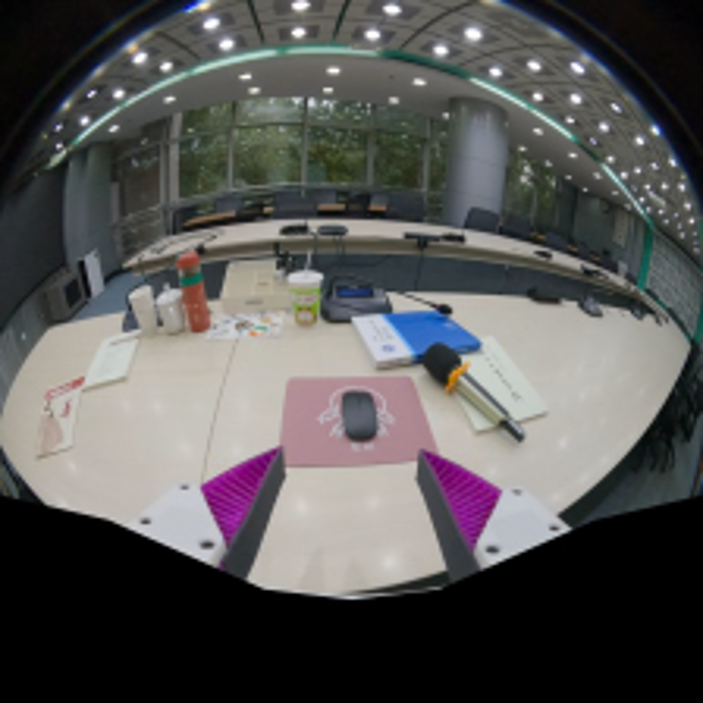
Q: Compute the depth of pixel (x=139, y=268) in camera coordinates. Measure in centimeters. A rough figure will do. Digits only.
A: 151
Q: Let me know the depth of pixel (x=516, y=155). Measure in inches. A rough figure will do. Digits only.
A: 174
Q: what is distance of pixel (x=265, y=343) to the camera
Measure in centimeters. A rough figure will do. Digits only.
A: 66
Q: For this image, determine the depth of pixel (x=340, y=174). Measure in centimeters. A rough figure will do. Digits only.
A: 462
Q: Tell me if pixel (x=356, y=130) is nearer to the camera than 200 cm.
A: Nope
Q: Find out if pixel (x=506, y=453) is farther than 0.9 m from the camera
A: Nope
